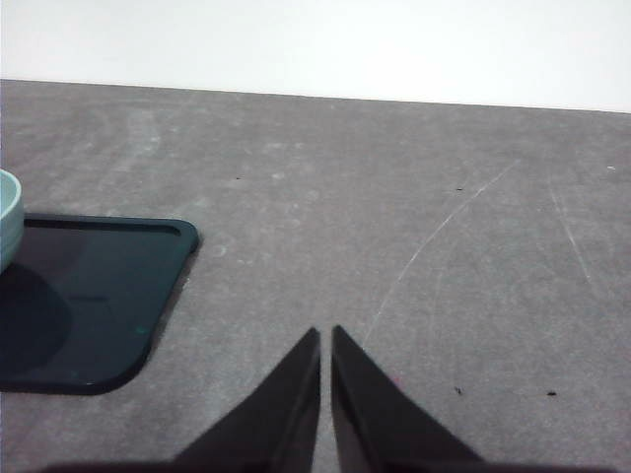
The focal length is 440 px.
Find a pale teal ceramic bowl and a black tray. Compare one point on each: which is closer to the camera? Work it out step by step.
Pale teal ceramic bowl: at (12, 211), depth ≈ 27.0 cm
Black tray: at (86, 286), depth ≈ 29.9 cm
Compare the depths: 27.0 < 29.9
Closer: pale teal ceramic bowl
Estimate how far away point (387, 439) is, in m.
0.07
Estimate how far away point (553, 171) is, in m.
0.49
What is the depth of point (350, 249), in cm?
35.4
